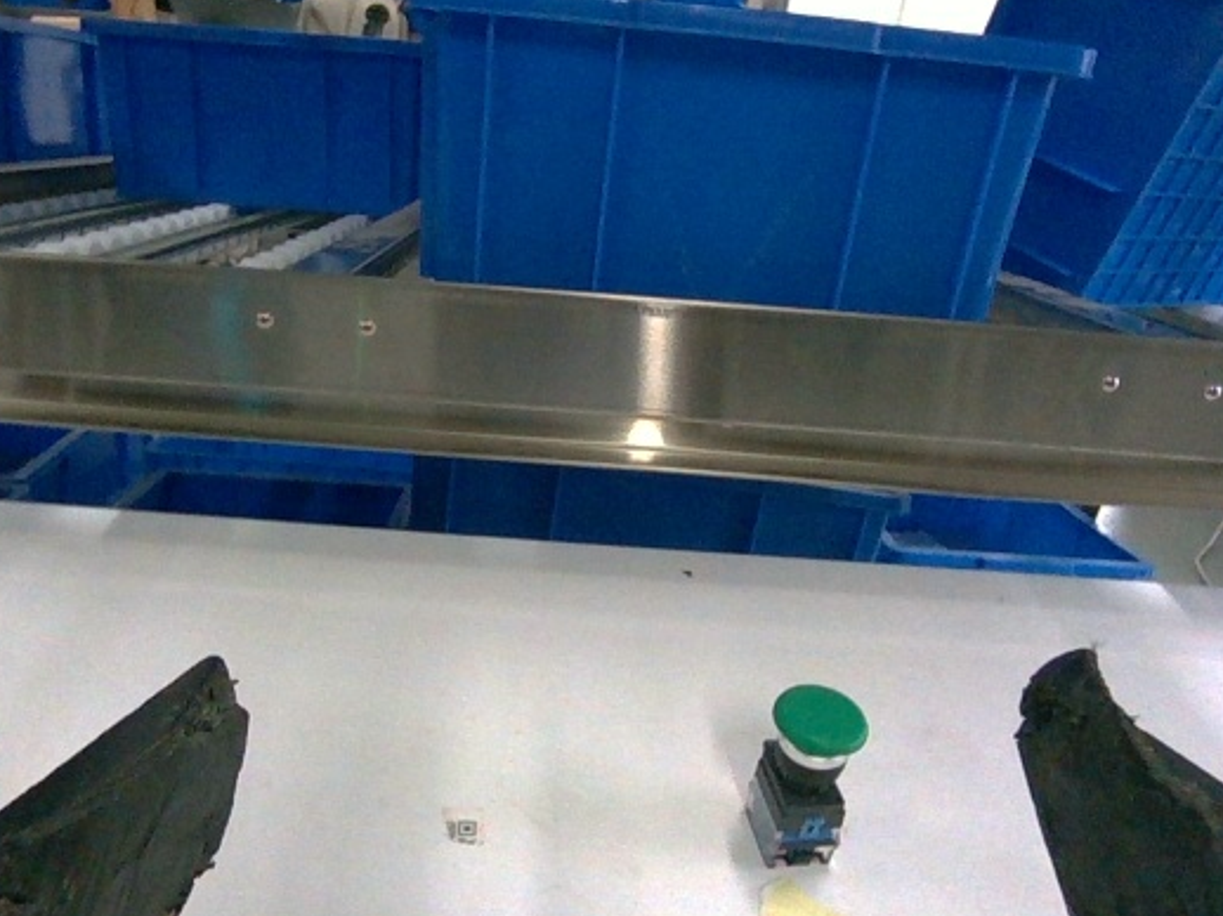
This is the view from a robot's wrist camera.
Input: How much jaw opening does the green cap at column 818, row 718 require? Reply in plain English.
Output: I'd estimate 3.6 centimeters.
